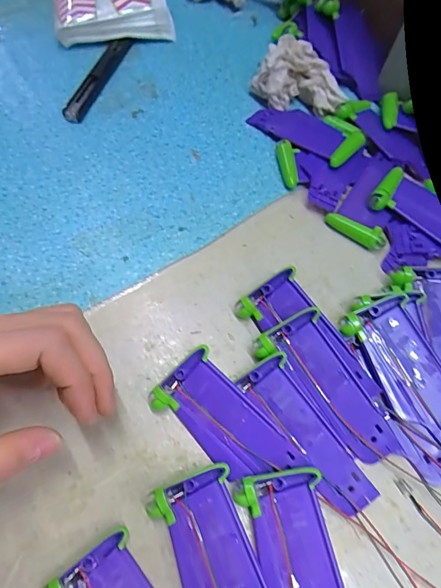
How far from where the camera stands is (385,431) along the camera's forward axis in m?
0.210

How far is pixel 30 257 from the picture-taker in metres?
0.250

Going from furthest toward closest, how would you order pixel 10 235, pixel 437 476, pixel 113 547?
pixel 10 235, pixel 437 476, pixel 113 547

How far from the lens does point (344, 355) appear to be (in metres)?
0.221

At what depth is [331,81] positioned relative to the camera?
31.5 cm

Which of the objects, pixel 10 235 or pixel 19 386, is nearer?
pixel 19 386

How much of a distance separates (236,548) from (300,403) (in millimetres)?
78

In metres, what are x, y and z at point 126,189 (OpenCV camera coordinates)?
(-0.070, -0.078, 0.281)

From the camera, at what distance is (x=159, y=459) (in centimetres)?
20.7

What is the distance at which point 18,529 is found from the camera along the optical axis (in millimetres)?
189

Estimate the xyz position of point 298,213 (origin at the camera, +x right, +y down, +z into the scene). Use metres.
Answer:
(0.058, -0.059, 0.282)

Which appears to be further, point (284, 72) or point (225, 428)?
point (284, 72)

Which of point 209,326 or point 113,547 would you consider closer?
point 113,547

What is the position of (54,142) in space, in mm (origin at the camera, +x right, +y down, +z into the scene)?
(-129, -118, 296)

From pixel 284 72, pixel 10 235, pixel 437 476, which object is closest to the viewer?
pixel 437 476

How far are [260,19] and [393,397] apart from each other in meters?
0.373

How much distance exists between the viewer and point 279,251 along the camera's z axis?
267mm

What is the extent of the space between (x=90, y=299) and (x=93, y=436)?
83 millimetres

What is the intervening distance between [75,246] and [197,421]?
142mm

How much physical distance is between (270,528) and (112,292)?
0.162 m

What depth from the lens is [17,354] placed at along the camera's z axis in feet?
0.522

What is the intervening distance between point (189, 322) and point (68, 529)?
0.126 meters

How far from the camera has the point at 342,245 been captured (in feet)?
0.902
